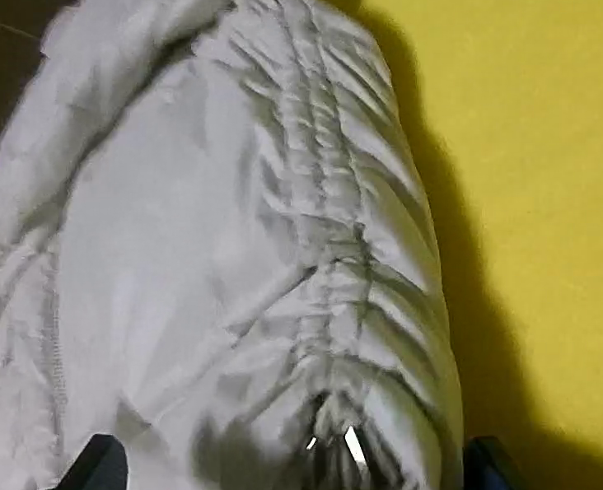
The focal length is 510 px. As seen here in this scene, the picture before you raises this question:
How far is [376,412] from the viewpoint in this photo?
10.3cm

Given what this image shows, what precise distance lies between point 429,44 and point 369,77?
2.9 centimetres

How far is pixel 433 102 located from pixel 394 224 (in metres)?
0.056

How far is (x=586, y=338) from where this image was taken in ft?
0.359

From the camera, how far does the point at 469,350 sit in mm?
135

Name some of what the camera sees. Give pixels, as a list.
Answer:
- jacket [215, 257]

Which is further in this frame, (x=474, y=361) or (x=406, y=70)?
(x=406, y=70)

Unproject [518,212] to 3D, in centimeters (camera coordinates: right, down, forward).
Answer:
(6.0, -1.0, 13.1)

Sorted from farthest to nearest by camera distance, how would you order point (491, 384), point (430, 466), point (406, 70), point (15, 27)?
1. point (15, 27)
2. point (406, 70)
3. point (491, 384)
4. point (430, 466)

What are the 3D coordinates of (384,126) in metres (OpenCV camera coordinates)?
(0.024, -0.036, 0.147)

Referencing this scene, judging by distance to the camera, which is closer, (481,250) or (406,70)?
(481,250)

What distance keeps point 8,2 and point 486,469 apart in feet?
5.895

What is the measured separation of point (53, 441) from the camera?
0.871 ft

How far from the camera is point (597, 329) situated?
0.354ft

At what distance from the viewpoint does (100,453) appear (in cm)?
10.0

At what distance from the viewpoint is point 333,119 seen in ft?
0.498

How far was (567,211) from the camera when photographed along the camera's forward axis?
0.120 metres
